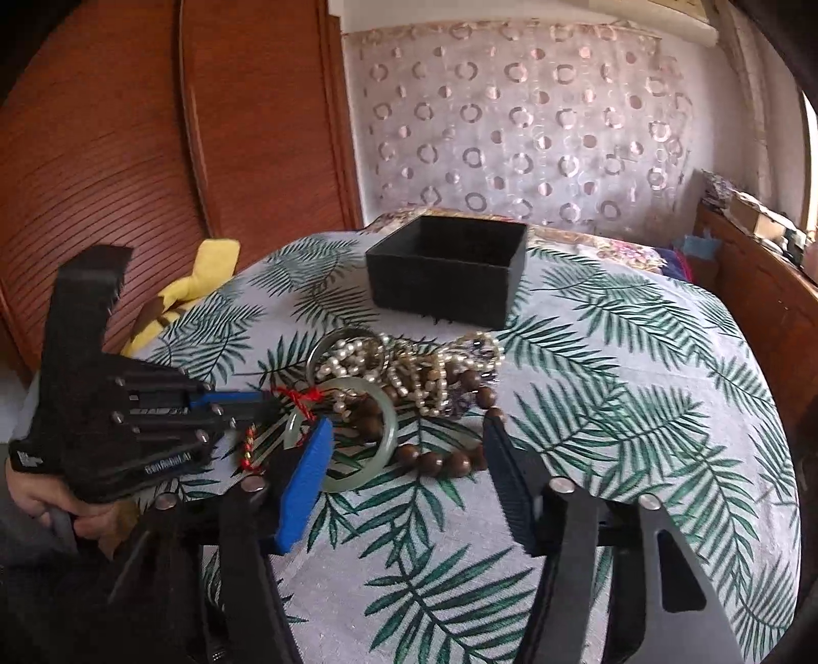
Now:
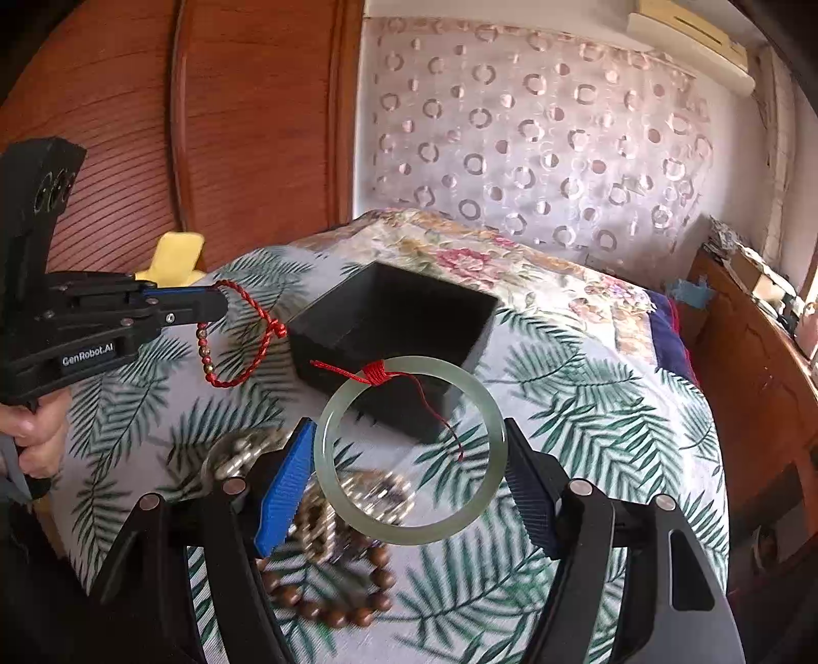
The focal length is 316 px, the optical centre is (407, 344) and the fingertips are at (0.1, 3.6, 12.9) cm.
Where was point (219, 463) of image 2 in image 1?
[321, 361]
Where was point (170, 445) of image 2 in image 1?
[260, 372]
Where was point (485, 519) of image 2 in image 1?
[561, 372]
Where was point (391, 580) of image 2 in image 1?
[503, 418]
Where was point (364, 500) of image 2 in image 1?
[466, 353]
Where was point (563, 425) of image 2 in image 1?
[601, 312]
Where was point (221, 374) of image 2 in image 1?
[300, 317]
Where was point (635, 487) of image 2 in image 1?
[674, 349]
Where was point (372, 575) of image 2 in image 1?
[485, 418]
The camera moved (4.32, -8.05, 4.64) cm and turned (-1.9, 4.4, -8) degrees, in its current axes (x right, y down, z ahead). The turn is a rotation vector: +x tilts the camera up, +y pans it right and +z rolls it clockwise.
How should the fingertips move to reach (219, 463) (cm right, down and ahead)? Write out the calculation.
Same point in image 1: (321, 361)
Lens distortion: too large to triangulate
Depth ≈ 16.7 cm
Right of the camera ≈ -12.2 cm
Down from the camera ≈ 7.7 cm
Offset = (right, down, depth) − fingertips = (-12.2, 7.7, 16.7) − (0.1, 3.6, 12.9) = (-12.3, 4.1, 3.8) cm
Between the fingers? no
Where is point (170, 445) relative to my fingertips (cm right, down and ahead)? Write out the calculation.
Same point in image 1: (260, 372)
Lens distortion: too large to triangulate
Depth ≈ 18.4 cm
Right of the camera ≈ -18.4 cm
Down from the camera ≈ 7.8 cm
Offset = (right, down, depth) − fingertips = (-18.4, 7.8, 18.4) − (0.1, 3.6, 12.9) = (-18.5, 4.2, 5.5) cm
Between the fingers? no
